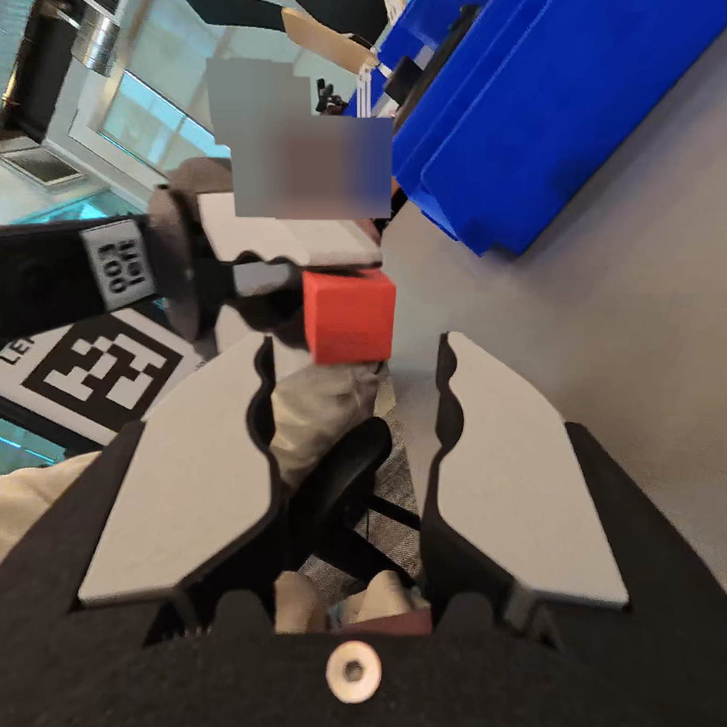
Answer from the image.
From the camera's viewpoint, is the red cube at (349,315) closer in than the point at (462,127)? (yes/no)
Yes
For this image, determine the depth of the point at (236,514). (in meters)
0.071 m
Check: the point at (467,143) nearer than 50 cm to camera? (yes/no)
Yes
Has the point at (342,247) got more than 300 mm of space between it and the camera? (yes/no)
No
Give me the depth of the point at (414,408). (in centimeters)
34.5 cm
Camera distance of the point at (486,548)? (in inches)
2.6 in
